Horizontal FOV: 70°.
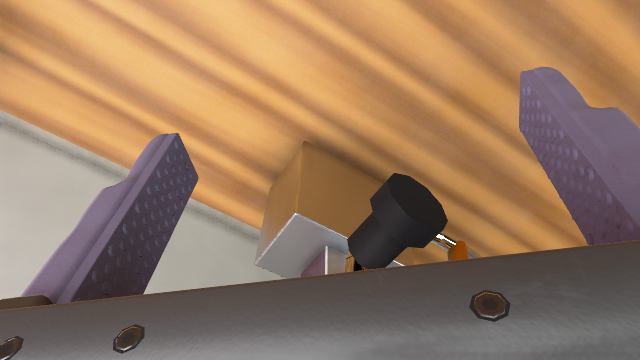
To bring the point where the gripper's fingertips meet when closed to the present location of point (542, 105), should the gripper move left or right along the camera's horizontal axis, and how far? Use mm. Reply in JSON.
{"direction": "right", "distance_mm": 51}

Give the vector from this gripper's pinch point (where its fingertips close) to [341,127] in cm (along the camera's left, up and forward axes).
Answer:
(-0.9, 2.5, 20.7)

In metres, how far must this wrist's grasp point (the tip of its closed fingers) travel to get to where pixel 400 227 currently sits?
0.04

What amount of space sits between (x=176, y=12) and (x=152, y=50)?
3.5 centimetres

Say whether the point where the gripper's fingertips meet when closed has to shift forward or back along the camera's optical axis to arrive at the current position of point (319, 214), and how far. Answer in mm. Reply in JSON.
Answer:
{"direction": "forward", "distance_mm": 156}

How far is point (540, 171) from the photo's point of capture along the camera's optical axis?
376mm

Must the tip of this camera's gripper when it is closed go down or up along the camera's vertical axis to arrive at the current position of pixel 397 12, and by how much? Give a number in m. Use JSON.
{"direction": "up", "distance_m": 0.095}

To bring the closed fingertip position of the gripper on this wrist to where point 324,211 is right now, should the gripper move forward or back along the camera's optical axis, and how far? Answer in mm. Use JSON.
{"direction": "forward", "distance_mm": 161}

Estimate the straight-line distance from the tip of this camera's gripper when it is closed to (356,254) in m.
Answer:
0.05

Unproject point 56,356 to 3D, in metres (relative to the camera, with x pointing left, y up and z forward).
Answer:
(0.038, -0.026, 0.067)

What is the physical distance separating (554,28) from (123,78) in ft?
1.01

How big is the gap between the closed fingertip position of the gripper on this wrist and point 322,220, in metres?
0.16

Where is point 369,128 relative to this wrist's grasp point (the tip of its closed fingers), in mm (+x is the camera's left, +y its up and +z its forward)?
(-31, 24, 207)

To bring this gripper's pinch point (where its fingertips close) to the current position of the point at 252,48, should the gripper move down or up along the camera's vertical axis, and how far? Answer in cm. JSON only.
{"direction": "up", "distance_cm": 7.6}

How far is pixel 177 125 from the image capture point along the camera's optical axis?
364 millimetres

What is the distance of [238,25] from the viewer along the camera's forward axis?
1.030 feet

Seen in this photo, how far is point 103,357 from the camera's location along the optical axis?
65mm

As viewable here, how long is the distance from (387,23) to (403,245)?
199mm

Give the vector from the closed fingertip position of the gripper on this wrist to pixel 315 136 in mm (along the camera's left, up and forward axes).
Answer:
(11, 18, 213)

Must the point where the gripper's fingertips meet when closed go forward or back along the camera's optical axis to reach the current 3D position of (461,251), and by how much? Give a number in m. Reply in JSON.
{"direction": "forward", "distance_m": 0.069}
